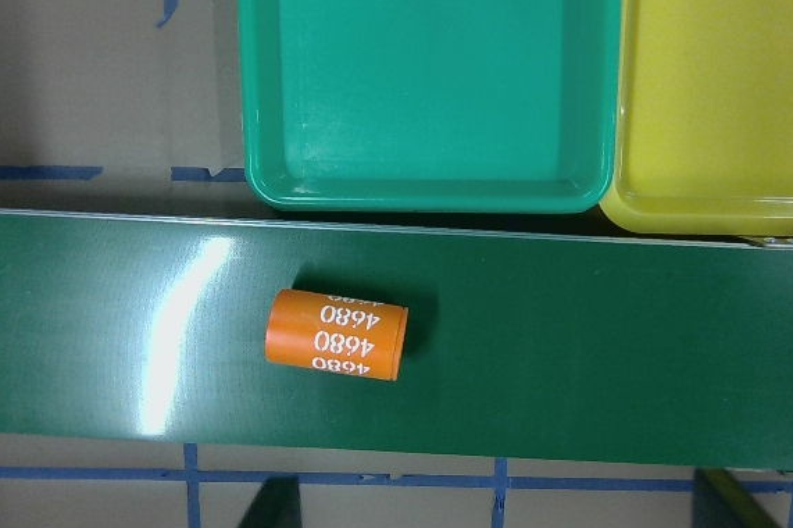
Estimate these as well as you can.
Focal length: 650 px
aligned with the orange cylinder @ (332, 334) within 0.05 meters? Nope
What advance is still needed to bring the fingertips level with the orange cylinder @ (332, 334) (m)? 0.227 meters
